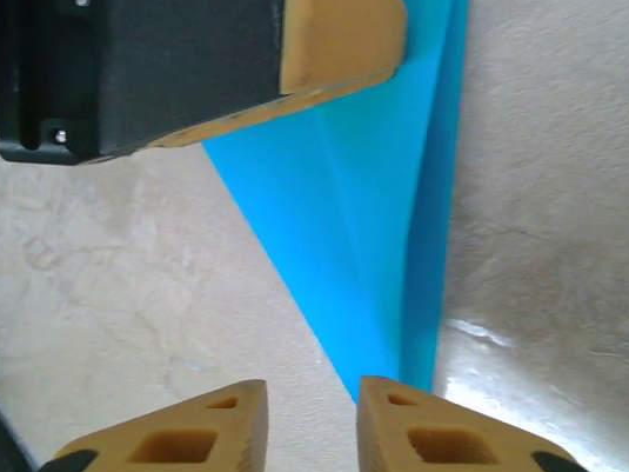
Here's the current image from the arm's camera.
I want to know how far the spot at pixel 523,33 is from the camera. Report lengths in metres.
About 0.107 metres.

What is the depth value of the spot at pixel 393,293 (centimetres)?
About 12.9 centimetres.

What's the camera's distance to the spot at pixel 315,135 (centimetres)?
About 14.3 centimetres.

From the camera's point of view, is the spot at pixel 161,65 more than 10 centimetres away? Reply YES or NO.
NO.

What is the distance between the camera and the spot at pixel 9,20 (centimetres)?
About 8.3 centimetres.

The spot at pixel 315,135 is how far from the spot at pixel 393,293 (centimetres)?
About 5.4 centimetres.

